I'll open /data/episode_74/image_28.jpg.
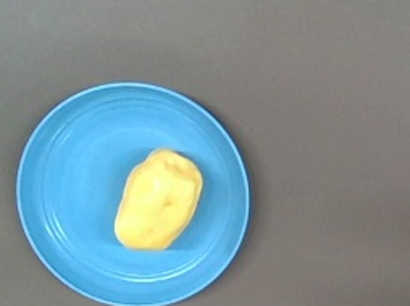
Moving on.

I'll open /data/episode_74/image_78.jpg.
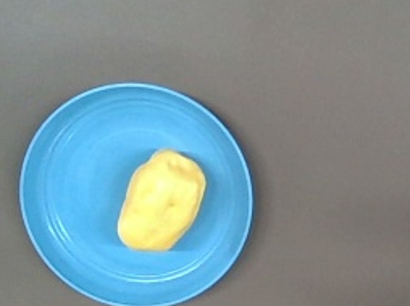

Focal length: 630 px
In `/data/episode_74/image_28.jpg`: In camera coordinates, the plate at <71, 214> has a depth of 22 inches.
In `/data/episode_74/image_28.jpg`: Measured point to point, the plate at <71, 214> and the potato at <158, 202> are 4 inches apart.
